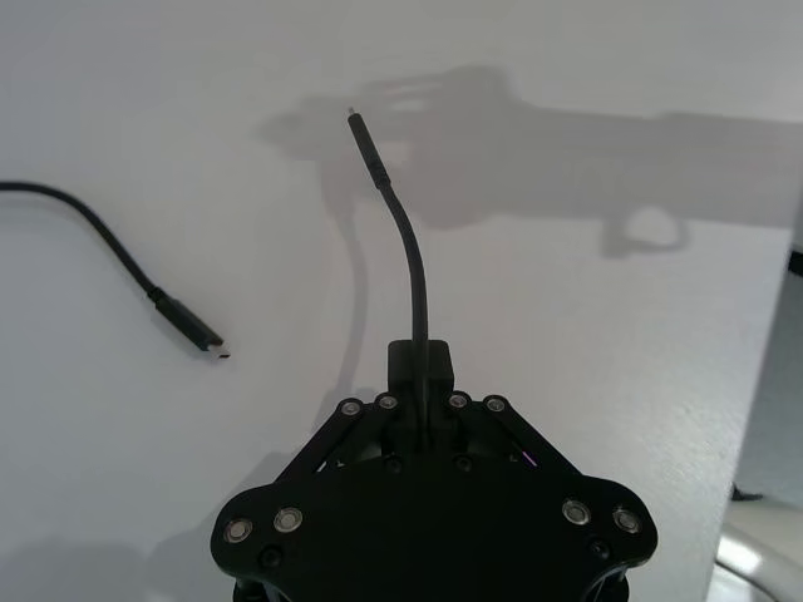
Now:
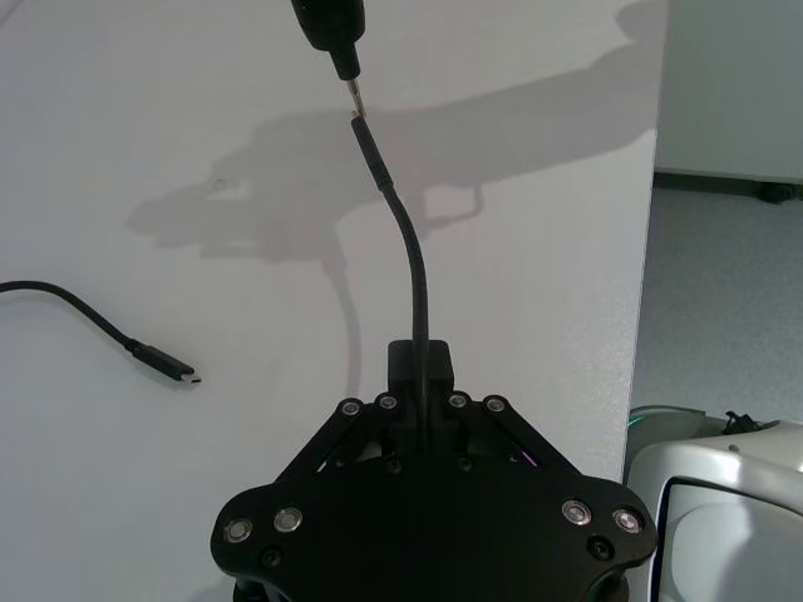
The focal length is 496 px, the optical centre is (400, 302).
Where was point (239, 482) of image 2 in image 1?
hidden
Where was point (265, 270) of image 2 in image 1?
[326, 240]
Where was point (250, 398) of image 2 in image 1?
[284, 390]
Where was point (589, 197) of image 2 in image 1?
[704, 244]
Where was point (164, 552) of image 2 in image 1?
[150, 559]
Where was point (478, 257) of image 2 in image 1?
[572, 284]
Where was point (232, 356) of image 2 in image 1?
[271, 335]
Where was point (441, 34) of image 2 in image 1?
[563, 18]
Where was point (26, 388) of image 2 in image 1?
[21, 315]
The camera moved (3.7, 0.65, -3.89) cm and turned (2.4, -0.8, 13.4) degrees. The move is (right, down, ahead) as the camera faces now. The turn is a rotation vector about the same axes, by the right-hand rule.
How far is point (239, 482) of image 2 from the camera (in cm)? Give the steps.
Same point in image 1: hidden, so can't triangulate
Depth by eye: about 20.7 cm
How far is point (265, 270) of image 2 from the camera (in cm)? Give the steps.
Same point in image 1: (326, 240)
Lens distortion: small
With the camera's turn undone = (326, 240) rotated by (-2.4, 0.8, -13.4) degrees = (323, 279)
Disparity in x = 323 - 265 = 58 px
Pixels from centre = 323 - 400 = -77 px
Depth = (focal length * move right - pixels from centre * move ahead) / disparity = (496 * 3.7 - (-77) * (-3.89)) / 58 = (1835.2 - 299.53) / 58 = 1535.67 / 58 = 26.5 cm
